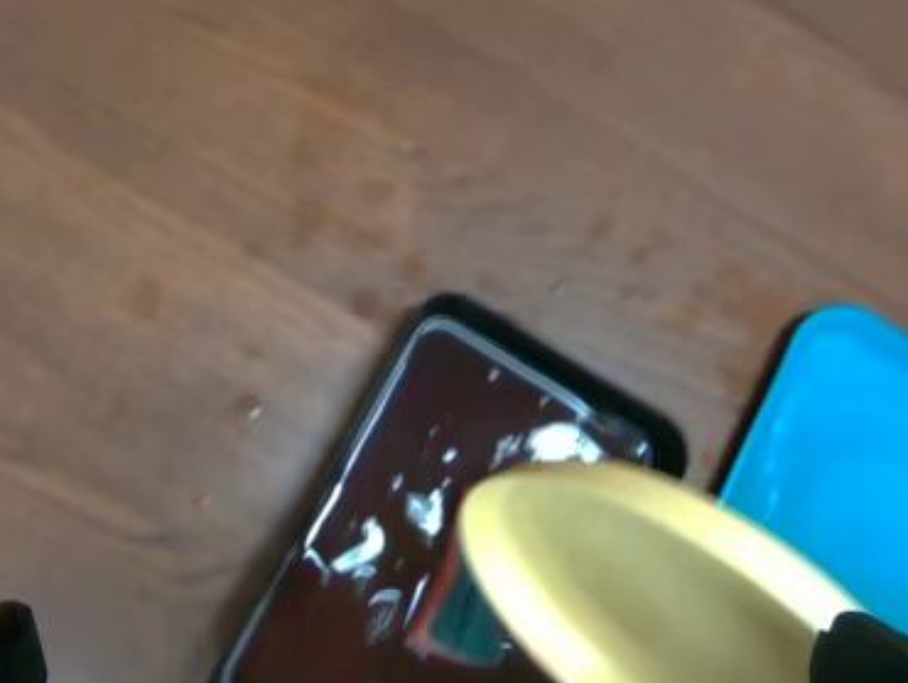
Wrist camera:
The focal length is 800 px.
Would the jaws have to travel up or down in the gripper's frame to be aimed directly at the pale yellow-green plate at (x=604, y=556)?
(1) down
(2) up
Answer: 1
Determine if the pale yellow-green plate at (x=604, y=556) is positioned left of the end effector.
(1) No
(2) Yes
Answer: 1
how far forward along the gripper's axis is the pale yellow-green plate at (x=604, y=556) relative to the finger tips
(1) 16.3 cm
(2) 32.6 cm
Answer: 1
